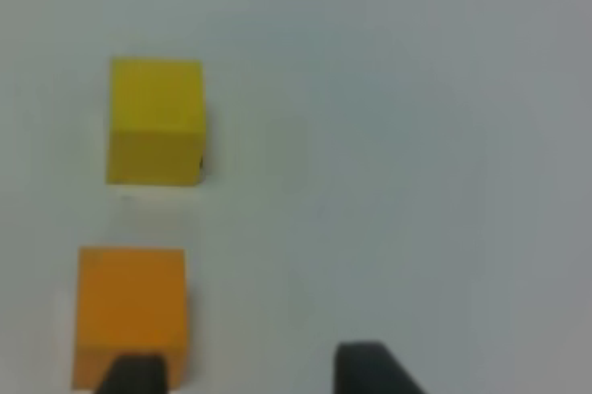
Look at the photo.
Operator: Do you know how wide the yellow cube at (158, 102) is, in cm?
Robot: 3.9 cm.
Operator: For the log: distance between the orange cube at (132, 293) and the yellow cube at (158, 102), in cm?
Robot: 9.0 cm.
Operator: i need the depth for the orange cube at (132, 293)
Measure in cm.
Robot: 35.7 cm.
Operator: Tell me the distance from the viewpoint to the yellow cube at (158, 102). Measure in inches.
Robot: 16.1 in.
